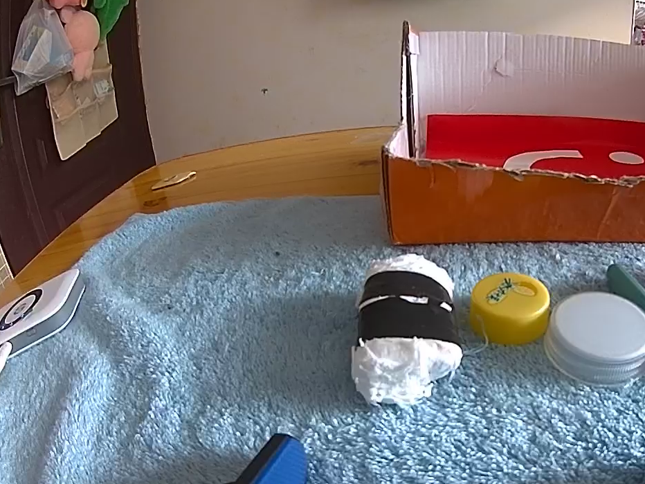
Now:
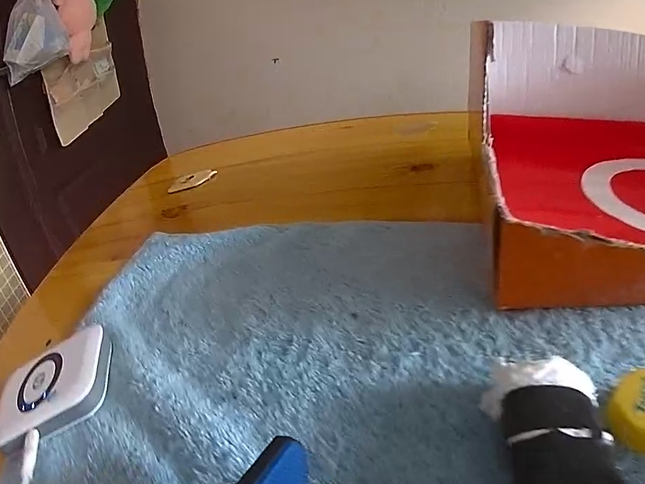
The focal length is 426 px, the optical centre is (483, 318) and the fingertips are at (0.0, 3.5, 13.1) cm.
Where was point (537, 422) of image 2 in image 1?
[382, 292]
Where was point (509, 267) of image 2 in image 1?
[397, 201]
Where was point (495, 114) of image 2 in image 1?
[429, 112]
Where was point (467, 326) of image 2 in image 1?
[364, 257]
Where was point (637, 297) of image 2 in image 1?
[523, 234]
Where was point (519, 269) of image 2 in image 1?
[405, 203]
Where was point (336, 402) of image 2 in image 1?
[244, 307]
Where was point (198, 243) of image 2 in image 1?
[169, 216]
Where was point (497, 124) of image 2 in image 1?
[433, 122]
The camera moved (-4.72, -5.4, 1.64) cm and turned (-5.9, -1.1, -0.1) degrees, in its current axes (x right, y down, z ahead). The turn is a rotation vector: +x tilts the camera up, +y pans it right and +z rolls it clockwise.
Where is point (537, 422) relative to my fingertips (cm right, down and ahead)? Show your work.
Same point in image 1: (382, 292)
Lens distortion: small
Without the rotation = (382, 292) rotated by (5.9, 1.1, 0.1) degrees = (390, 248)
Shift in y = 248 − 422 = -174 px
Pixels from centre = 248 − 318 = -70 px
Depth = (focal length × move down − pixels from centre × move ahead) ÷ shift = (426 × (-5.4) − (-70) × 1.64) ÷ (-174) = (-2300.4 − (-114.8)) ÷ (-174) = -2185.6 ÷ (-174) = 12.6 cm
Right of the camera = (x − centre x) × depth ÷ focal length = (537 − 483) × 12.6 ÷ 426 = 1.6 cm
Down from the camera = (y − centre y) × depth ÷ focal length = (422 − 318) × 12.6 ÷ 426 = 3.1 cm
From the fingertips = (right, down, depth) − fingertips = (1.6, 3.1, 12.6) − (0.0, 3.5, 13.1) = (1.6, -0.4, -0.5) cm
Between the fingers? yes
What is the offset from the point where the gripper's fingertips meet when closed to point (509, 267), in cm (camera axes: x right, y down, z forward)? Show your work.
Same point in image 1: (397, 201)
Lens distortion: small
Without the rotation = (397, 201) rotated by (5.9, 1.1, 0.1) degrees = (403, 153)
Shift in y = 153 − 267 = -114 px
Pixels from centre = 153 − 318 = -165 px
Depth = (focal length × move down − pixels from centre × move ahead) ÷ shift = (426 × (-5.4) − (-165) × 1.64) ÷ (-114) = (-2300.4 − (-270.6)) ÷ (-114) = -2029.8 ÷ (-114) = 17.8 cm
Right of the camera = (x − centre x) × depth ÷ focal length = (509 − 483) × 17.8 ÷ 426 = 1.1 cm
Down from the camera = (y − centre y) × depth ÷ focal length = (267 − 318) × 17.8 ÷ 426 = -2.1 cm
From the fingertips = (right, down, depth) − fingertips = (1.1, -2.1, 17.8) − (0.0, 3.5, 13.1) = (1.1, -5.6, 4.7) cm
Between the fingers? no
